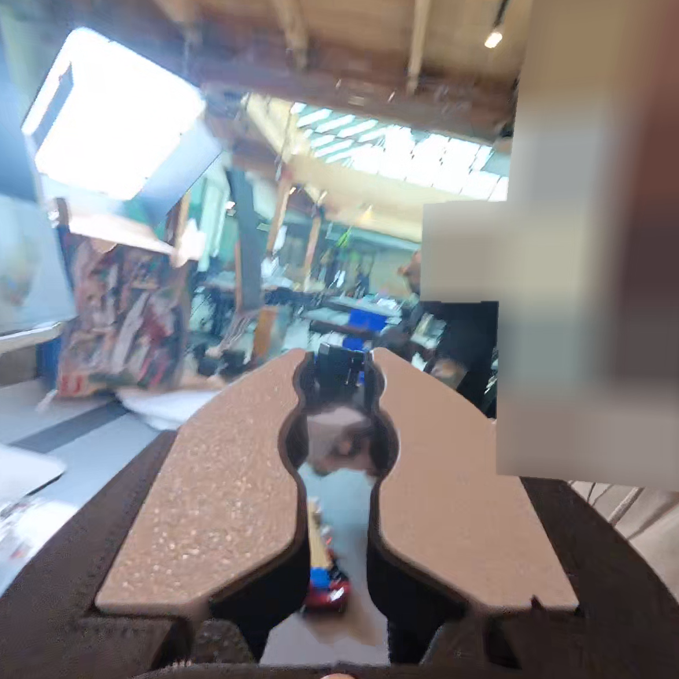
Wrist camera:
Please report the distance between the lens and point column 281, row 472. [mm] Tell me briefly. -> Maybe 82mm.
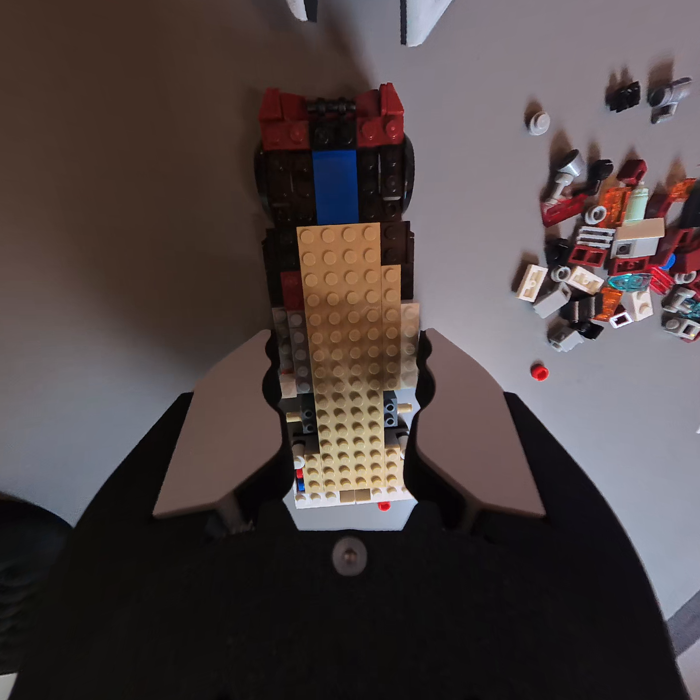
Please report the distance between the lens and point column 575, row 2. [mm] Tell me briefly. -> Maybe 108mm.
